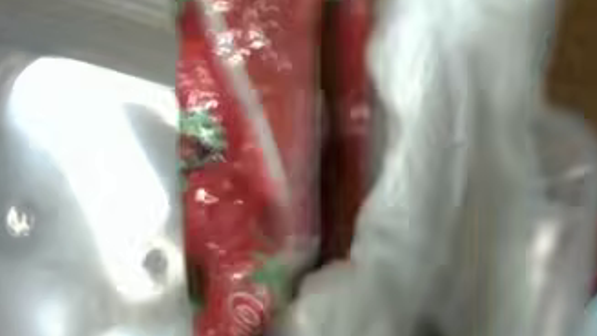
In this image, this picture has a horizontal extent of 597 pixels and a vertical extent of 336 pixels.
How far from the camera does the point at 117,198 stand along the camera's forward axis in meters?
0.29

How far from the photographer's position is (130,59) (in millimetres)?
305

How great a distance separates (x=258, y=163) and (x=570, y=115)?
0.829 ft

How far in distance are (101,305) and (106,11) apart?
0.15 meters

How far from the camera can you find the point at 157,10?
31.0 centimetres

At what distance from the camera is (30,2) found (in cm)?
31.3

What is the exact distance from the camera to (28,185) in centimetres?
29.7

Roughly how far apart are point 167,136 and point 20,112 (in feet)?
0.24

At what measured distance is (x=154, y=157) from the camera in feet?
0.97

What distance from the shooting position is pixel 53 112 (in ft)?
0.99

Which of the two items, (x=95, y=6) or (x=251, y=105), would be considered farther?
(x=95, y=6)

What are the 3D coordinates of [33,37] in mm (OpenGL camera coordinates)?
(-133, 67, -309)

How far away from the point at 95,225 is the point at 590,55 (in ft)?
0.87

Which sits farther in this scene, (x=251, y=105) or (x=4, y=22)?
(x=4, y=22)

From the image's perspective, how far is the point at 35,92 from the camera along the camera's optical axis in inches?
11.98

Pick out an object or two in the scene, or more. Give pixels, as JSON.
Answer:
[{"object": "crumpled red-and-white wrapper", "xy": [261, 72]}]

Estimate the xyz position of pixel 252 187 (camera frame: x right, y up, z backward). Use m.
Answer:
(-0.006, -0.003, -0.089)
